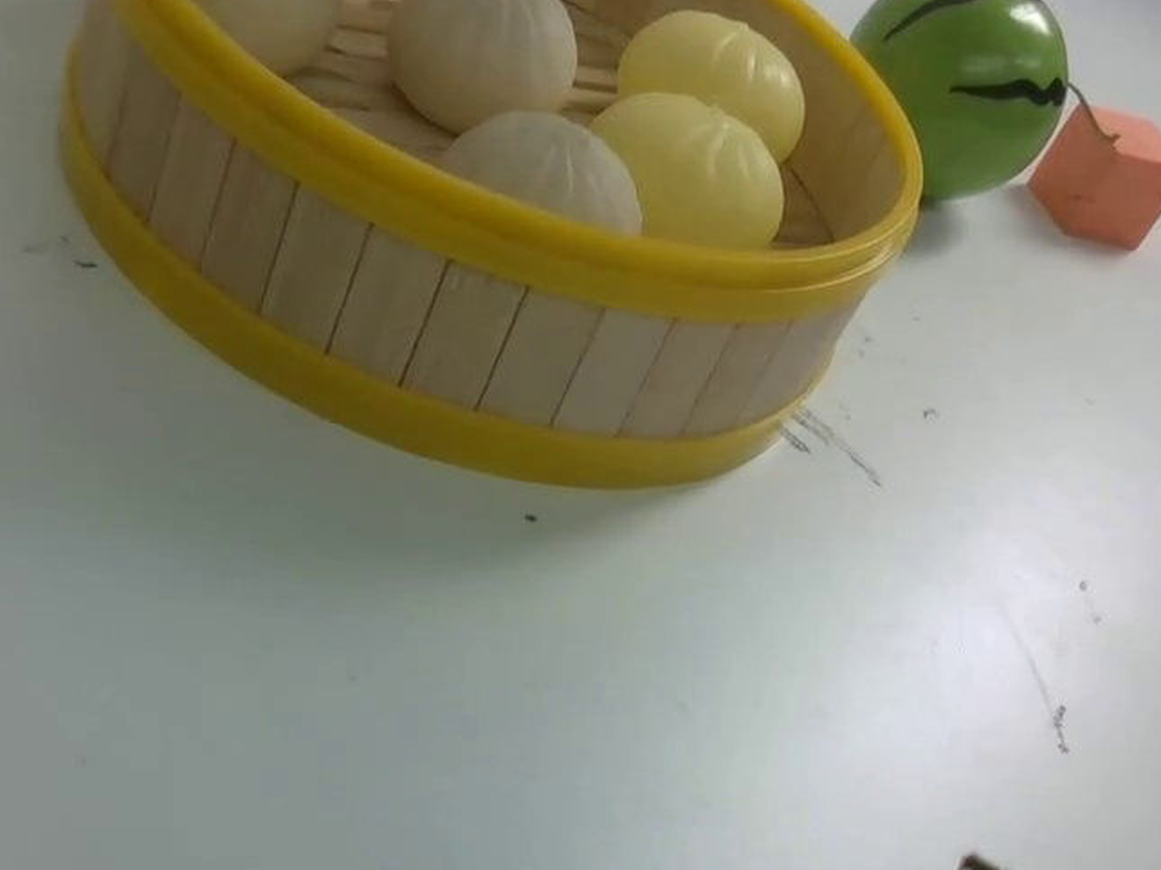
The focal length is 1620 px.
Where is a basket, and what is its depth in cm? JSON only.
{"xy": [545, 350], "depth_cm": 36.3}
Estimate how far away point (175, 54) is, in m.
0.354
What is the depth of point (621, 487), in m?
0.404
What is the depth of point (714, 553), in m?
0.399
